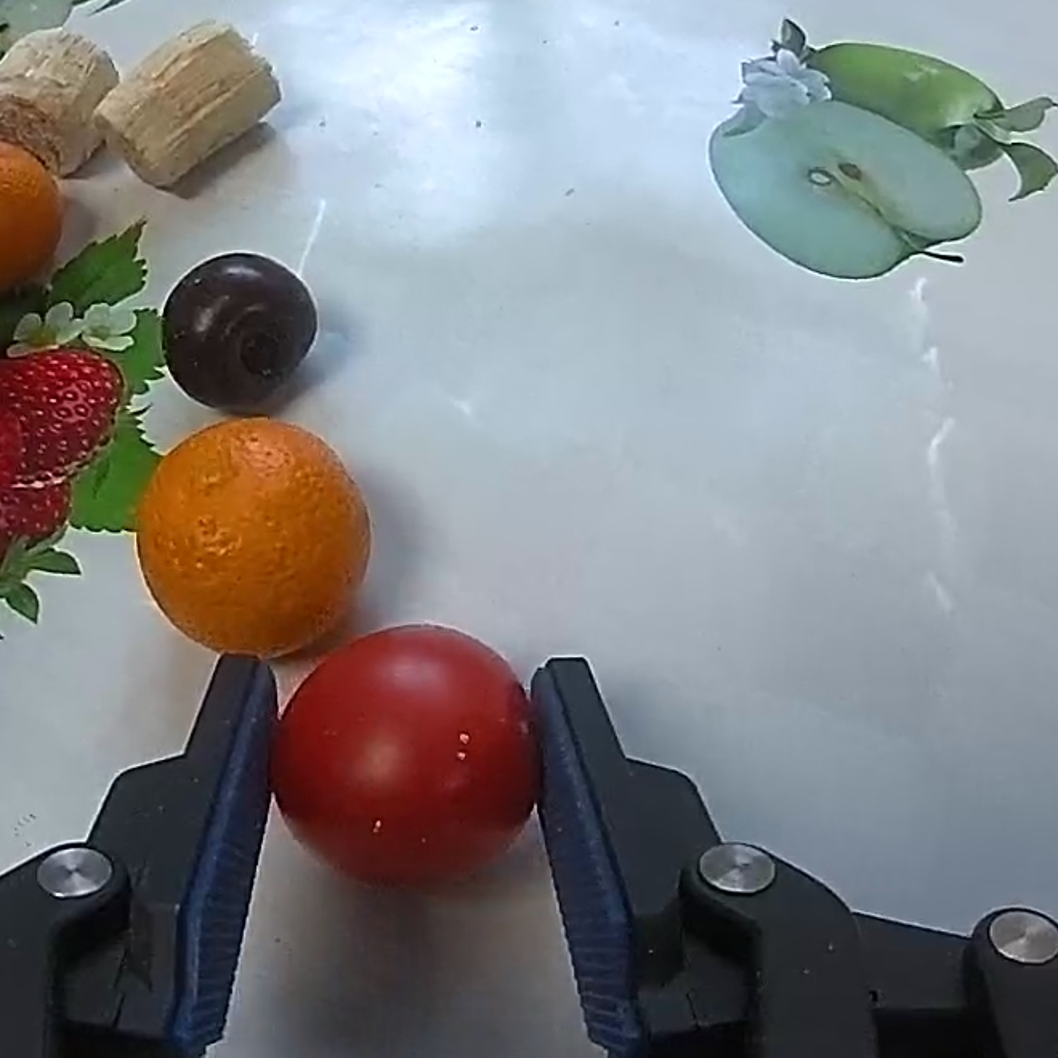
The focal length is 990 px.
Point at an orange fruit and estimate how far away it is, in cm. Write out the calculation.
Position in the image: (250, 516)
Endpoints: (138, 537), (371, 537)
Size in pixels = 371 − 138 = 233 px
Physical size ≈ 3.3 cm
Distance = focal length × physical size / size in pixels = 990 × 3.3 / 233 = 14.0 cm
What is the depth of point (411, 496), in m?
0.160
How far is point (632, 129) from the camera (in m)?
0.206
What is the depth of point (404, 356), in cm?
17.8
